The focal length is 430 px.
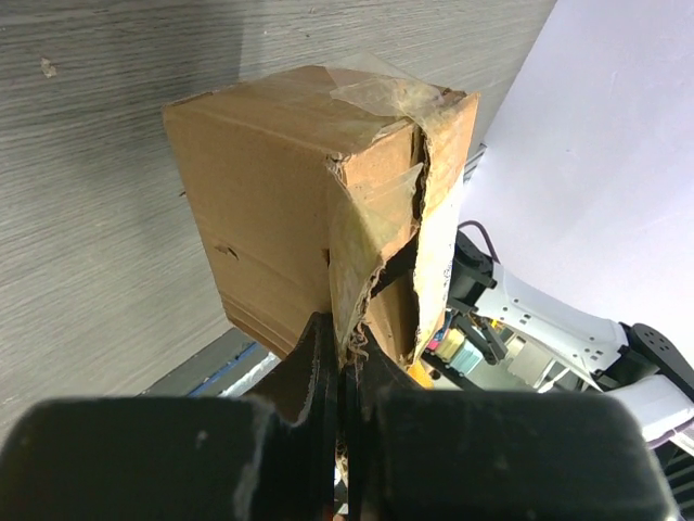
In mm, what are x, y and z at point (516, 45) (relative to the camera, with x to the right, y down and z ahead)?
(232, -299, 580)

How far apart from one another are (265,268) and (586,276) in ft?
2.65

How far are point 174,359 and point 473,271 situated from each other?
0.37 m

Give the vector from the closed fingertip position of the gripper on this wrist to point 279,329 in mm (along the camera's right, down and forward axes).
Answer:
(-25, 9, 27)

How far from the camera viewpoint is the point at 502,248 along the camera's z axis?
0.88m

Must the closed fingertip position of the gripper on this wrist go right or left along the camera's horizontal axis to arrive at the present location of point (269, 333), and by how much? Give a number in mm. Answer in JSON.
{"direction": "left", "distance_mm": 31}

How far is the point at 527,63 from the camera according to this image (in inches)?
27.19

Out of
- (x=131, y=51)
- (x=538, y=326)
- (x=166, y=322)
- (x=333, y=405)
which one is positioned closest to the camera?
(x=333, y=405)

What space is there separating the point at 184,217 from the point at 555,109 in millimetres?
677

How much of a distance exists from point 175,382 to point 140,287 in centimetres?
13.7

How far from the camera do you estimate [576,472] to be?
30 millimetres

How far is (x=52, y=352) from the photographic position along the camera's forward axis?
0.22 m

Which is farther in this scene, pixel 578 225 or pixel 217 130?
pixel 578 225

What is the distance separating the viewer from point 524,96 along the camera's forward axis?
2.362ft

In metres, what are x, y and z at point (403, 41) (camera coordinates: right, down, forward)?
(0.043, -0.169, 0.323)

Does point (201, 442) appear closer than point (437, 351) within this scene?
Yes

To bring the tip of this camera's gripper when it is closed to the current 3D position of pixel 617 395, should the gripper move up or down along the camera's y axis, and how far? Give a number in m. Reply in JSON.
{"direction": "down", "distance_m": 0.133}

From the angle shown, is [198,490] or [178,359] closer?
[198,490]

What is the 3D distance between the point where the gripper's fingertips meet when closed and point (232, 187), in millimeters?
57

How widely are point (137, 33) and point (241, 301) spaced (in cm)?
11.2

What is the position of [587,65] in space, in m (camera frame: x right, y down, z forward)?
(0.369, -0.303, 0.649)

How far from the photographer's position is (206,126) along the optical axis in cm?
13.9

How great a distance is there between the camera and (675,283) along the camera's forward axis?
719mm

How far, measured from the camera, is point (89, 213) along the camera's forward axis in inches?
7.38

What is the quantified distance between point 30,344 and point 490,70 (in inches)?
22.21

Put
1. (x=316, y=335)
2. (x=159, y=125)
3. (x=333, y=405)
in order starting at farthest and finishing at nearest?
(x=159, y=125)
(x=316, y=335)
(x=333, y=405)

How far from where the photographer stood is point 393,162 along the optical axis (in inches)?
4.99
